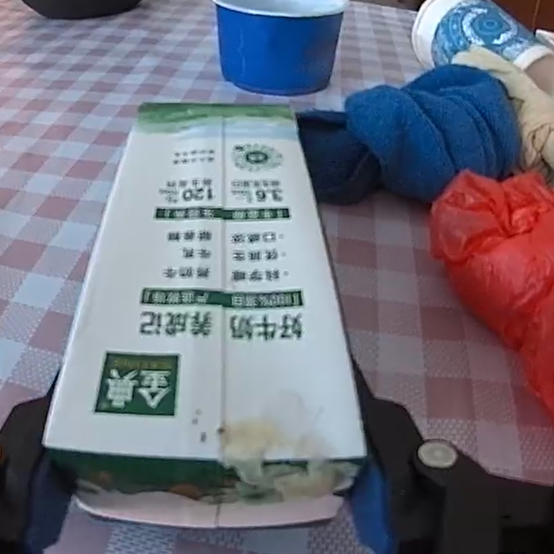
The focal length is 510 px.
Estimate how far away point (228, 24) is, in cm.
26.5
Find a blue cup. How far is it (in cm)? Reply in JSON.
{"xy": [278, 33], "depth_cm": 25.3}
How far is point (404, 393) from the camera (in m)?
0.129
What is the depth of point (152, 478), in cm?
7.6
